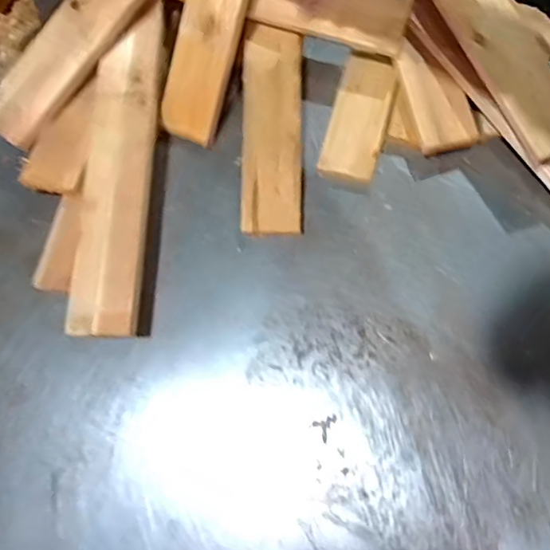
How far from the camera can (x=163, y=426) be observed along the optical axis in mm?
517

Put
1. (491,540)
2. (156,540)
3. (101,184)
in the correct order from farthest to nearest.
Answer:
(101,184), (156,540), (491,540)

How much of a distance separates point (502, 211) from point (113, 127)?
0.409 m

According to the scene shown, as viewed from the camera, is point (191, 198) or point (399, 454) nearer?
point (399, 454)

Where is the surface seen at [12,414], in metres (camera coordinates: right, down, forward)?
(-0.238, 0.128, 0.545)

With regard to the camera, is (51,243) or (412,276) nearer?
(412,276)

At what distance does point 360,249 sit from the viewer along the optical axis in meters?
0.525

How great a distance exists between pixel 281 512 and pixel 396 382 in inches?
5.99

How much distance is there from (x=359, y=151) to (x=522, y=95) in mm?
169

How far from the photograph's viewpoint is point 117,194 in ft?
1.773

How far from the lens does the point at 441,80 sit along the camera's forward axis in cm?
52.1

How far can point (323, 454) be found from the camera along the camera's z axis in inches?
19.00

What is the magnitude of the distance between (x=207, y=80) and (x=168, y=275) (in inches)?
8.17

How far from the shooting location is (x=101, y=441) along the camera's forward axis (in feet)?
1.711

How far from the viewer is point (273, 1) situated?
1.797 feet

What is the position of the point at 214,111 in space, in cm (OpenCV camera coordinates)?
(-5.8, -17.6, 56.5)

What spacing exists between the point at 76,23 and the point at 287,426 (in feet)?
1.517

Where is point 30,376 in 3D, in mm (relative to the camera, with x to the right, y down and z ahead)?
(-226, 95, 552)

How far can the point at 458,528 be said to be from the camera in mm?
444

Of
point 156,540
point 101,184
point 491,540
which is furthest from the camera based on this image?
point 101,184

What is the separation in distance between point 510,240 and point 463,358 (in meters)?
0.131

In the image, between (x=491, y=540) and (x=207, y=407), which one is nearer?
(x=491, y=540)

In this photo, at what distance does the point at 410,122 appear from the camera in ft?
1.743
